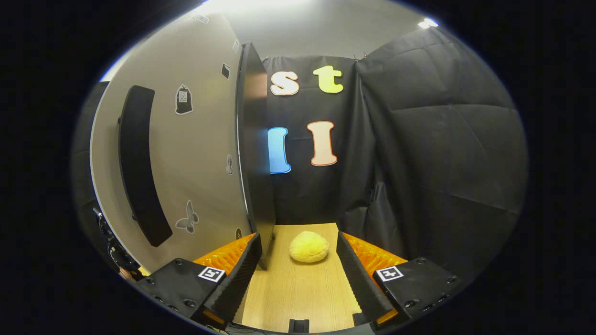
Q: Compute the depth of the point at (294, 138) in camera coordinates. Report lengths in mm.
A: I'd say 875 mm.
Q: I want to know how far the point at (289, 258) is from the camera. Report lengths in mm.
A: About 511 mm.
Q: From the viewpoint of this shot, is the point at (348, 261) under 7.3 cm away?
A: No
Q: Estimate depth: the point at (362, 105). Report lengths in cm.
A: 81.6 cm, roughly.
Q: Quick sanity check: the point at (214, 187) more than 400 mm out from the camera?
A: No
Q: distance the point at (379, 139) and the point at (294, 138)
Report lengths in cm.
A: approx 48.0 cm
